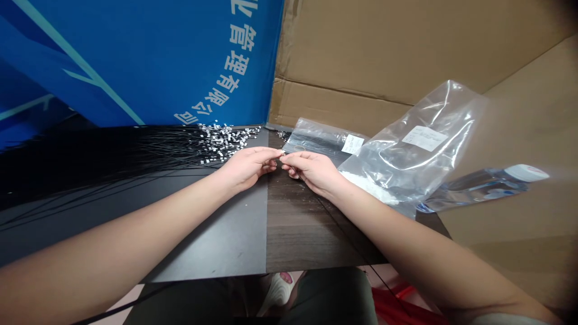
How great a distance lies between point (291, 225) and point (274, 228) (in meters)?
0.031

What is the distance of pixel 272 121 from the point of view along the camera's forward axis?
0.436 meters

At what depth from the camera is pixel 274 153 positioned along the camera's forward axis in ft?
0.878

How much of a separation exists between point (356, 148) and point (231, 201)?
0.366 m

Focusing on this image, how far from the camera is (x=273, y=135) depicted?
0.462 m

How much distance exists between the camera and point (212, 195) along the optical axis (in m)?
0.212

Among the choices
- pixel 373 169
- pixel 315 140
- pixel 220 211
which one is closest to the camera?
pixel 220 211

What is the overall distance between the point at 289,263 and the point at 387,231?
0.159 meters

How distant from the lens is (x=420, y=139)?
1.026 feet

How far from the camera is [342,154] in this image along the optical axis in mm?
408

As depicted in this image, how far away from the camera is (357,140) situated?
0.416 meters

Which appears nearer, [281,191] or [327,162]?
[327,162]

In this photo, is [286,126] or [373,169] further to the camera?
[286,126]

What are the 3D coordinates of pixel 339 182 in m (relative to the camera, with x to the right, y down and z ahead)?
(0.092, 0.042, 0.237)

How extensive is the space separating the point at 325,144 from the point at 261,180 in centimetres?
23.1

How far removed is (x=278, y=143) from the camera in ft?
1.410

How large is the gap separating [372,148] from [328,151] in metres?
0.111

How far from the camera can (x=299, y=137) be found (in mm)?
420

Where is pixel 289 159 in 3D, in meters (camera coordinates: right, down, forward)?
(0.010, -0.009, 0.267)

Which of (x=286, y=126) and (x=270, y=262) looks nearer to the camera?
(x=270, y=262)

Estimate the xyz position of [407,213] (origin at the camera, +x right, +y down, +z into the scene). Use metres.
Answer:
(0.266, 0.139, 0.306)

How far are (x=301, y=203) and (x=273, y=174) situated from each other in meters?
0.107

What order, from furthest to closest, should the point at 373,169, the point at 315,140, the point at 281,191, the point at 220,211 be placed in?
the point at 315,140
the point at 373,169
the point at 281,191
the point at 220,211
